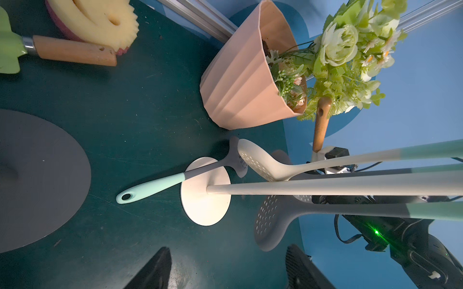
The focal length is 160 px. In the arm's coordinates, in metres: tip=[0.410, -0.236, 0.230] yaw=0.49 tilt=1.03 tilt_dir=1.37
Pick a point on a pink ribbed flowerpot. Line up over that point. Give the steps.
Pink ribbed flowerpot: pixel (238, 82)
Spot straight below the gripper: (123, 221)
Gap right in the image ≈ 0.112 m
Gap up in the image ≈ 0.212 m
Image right, in the arm's axes = (cos(yaw), sin(yaw)) = (cos(0.49), sin(0.49)) = (0.882, 0.471)
Image up, in the arm's axes = (-sin(yaw), cos(yaw)) = (-0.471, 0.882)
Move = gap right × image right + gap up × image up = 0.112 × (0.882, 0.471) + 0.212 × (-0.471, 0.882) = (-0.001, 0.240) m
New position = tip + move = (0.410, -0.236) + (-0.001, 0.240) = (0.409, 0.004) m
Length of the move = √((-0.001)² + 0.240²) = 0.240 m
Lined up before the move (within 0.02 m)? 0.240 ≥ 0.02, so no
